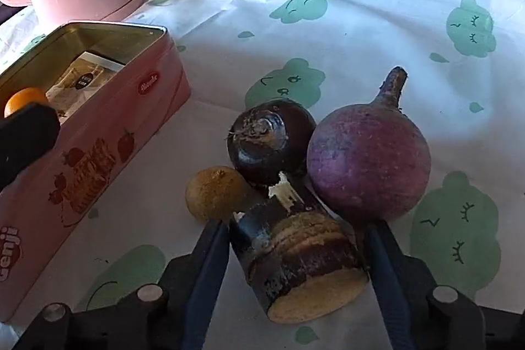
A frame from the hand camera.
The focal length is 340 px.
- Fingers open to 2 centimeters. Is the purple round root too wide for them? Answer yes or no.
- yes
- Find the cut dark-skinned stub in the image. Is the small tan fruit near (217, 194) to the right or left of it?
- left
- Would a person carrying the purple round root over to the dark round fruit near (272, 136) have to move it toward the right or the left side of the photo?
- left
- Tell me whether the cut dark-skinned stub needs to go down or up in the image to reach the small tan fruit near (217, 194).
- up
